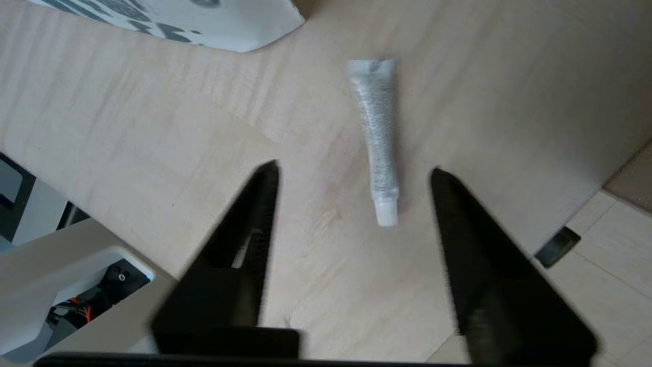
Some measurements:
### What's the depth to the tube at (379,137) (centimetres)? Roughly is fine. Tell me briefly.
The range from the camera to the tube at (379,137) is 15 cm.

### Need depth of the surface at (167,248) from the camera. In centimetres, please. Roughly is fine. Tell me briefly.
The surface at (167,248) lies at roughly 20 cm from the camera.

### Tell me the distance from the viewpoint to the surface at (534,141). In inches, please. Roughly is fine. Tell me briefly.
The surface at (534,141) has a depth from the camera of 5 in.

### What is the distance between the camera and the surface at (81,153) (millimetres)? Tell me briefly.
The surface at (81,153) lies at roughly 198 mm from the camera.

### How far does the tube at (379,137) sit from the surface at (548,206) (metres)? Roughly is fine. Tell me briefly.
The real-world distance between the surface at (548,206) and the tube at (379,137) is approximately 0.08 m.

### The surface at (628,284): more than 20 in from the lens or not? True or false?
True.

